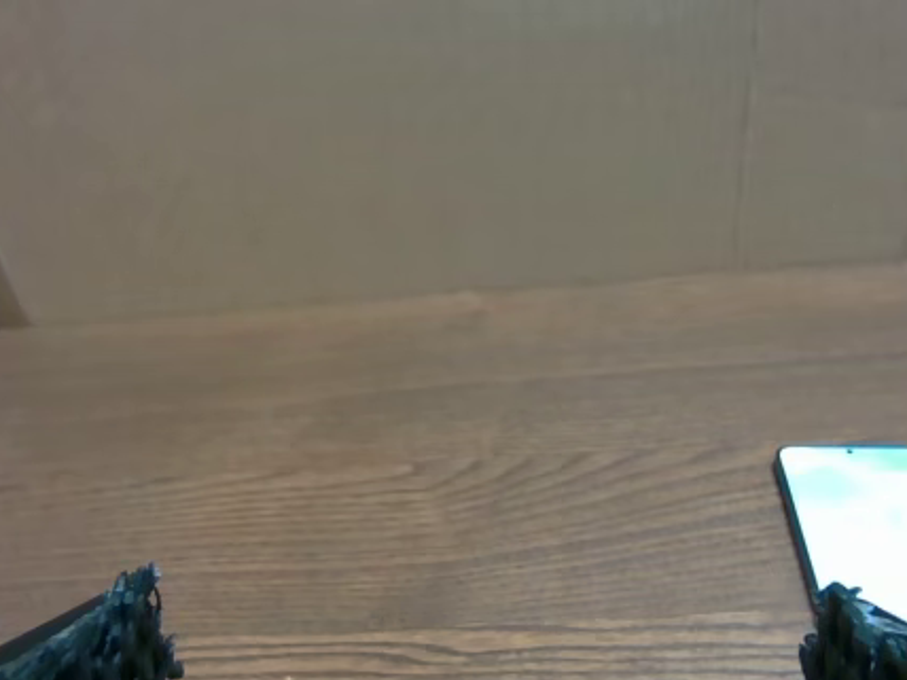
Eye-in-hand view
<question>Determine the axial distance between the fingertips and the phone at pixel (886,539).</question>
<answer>17.2 cm</answer>
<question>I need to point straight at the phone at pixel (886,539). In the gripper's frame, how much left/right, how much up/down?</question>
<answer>17.4 cm to the right; 12.4 cm down</answer>
